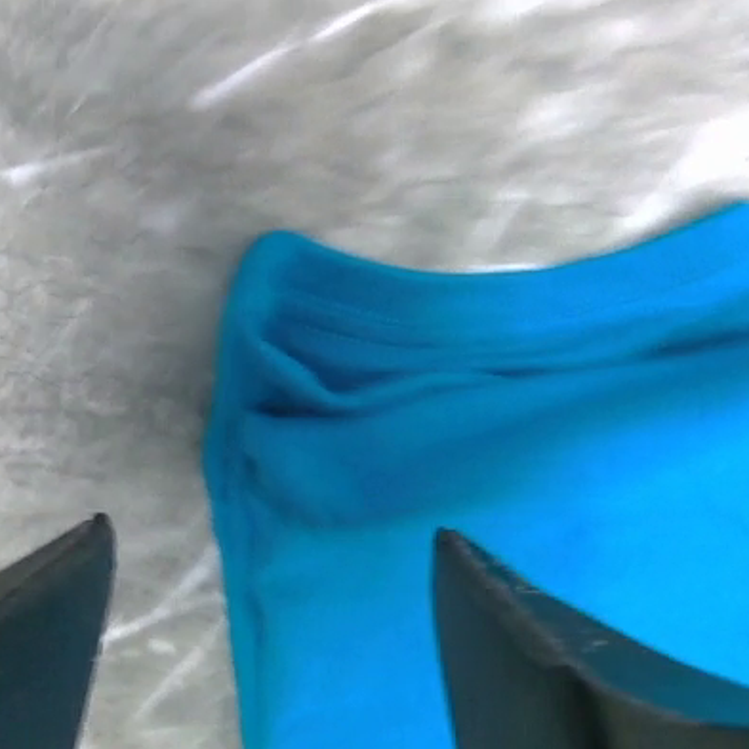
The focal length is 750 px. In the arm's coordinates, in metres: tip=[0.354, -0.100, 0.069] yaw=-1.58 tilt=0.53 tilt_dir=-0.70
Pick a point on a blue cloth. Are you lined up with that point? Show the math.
Blue cloth: at (648, 420)
Going straight down, the gripper lands at: (203, 422)
Offset right in the picture ≈ 0.132 m
Offset up in the picture ≈ -0.011 m
Picture right, in the arm's axes = (cos(yaw), sin(yaw)) = (cos(-1.58), sin(-1.58)) = (-0.009, -1.000)
Picture up, in the arm's axes = (-sin(yaw), cos(yaw)) = (1.000, -0.009)
Move = offset right · picture right + offset up · picture up = 0.132 · (-0.009, -1.000) + (-0.011) · (1.000, -0.009) = (-0.012, -0.132) m
Target = tip + move = (0.354, -0.100) + (-0.012, -0.132) = (0.342, -0.232) m
Distance to move = √((-0.012)² + (-0.132)²) = 0.133 m
Lined up (within 0.02 m)? 0.133 ≥ 0.02, so no
